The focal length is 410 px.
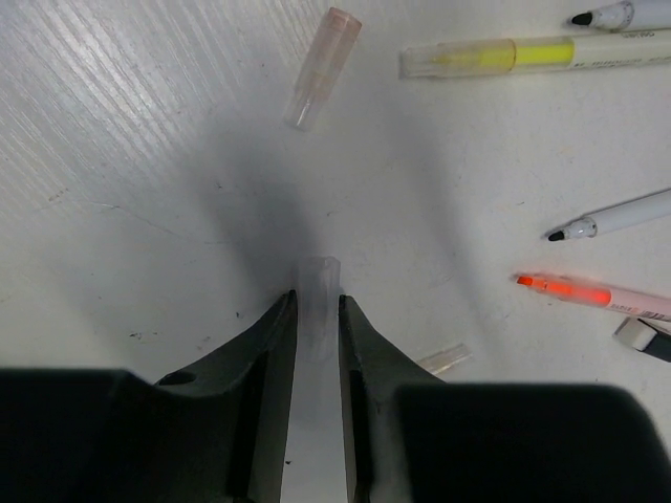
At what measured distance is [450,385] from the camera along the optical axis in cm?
3.4

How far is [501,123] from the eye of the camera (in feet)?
0.459

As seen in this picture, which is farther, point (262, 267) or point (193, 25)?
point (262, 267)

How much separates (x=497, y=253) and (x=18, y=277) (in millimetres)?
168

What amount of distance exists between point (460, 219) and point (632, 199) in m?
0.076

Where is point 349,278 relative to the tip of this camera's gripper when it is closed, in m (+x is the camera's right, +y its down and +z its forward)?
(0.012, -0.009, 0.004)

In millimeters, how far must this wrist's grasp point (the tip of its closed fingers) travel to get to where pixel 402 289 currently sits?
34

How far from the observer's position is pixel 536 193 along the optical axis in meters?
0.154

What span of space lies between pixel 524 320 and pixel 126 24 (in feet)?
0.594

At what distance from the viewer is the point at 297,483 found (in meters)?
0.195

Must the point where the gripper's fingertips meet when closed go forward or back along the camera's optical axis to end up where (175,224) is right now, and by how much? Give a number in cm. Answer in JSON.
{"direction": "back", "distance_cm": 1.8}

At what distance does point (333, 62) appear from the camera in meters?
0.121

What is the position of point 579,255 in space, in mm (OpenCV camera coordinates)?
(103, 0, 171)

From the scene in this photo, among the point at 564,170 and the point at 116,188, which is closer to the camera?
the point at 116,188

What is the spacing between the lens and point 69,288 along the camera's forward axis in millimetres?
133

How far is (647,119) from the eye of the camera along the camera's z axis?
0.151 metres

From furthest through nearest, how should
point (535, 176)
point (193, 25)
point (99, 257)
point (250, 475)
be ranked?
point (535, 176) > point (99, 257) > point (193, 25) > point (250, 475)

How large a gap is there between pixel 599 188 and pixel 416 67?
0.299 ft

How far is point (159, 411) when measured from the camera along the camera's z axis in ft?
0.131

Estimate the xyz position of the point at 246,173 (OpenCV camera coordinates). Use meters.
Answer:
(-0.027, -0.026, 0.130)

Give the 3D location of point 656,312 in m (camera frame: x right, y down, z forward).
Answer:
(0.147, 0.027, 0.184)

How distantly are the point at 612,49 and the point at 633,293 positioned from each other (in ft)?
0.350

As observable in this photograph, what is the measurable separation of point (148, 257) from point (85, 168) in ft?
0.107

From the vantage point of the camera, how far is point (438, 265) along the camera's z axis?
15.9 centimetres

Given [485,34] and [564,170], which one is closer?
[485,34]

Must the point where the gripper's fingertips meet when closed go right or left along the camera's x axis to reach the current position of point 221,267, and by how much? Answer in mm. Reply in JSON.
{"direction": "left", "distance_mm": 33}

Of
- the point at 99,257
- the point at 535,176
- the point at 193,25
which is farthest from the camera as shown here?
the point at 535,176
